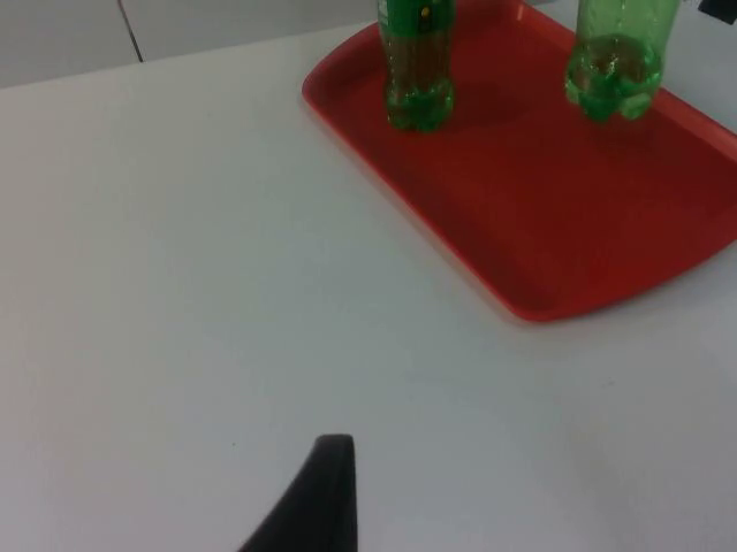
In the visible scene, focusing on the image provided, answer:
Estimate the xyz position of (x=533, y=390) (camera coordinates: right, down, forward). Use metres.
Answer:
(0.102, 0.065, 0.450)

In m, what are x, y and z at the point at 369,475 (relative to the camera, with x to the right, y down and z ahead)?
(-0.002, 0.111, 0.421)

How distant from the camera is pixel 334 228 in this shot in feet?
1.809

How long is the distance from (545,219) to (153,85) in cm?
40.1

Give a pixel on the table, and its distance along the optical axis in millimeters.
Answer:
[173, 289], 522 millimeters

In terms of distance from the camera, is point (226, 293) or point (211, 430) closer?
point (211, 430)

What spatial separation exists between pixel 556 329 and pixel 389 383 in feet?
0.393

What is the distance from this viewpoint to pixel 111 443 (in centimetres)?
44.5

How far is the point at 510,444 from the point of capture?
16.85 inches

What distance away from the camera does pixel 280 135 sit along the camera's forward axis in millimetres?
629

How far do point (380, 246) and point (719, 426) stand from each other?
0.840 ft

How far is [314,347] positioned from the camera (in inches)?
18.93

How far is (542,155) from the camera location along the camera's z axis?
0.587 meters

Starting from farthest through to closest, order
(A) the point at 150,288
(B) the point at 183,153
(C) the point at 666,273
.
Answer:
(B) the point at 183,153
(A) the point at 150,288
(C) the point at 666,273

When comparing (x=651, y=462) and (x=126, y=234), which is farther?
(x=126, y=234)

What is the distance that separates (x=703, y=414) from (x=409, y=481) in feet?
0.602

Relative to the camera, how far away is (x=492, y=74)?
2.176 feet

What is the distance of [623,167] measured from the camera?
57.2 centimetres
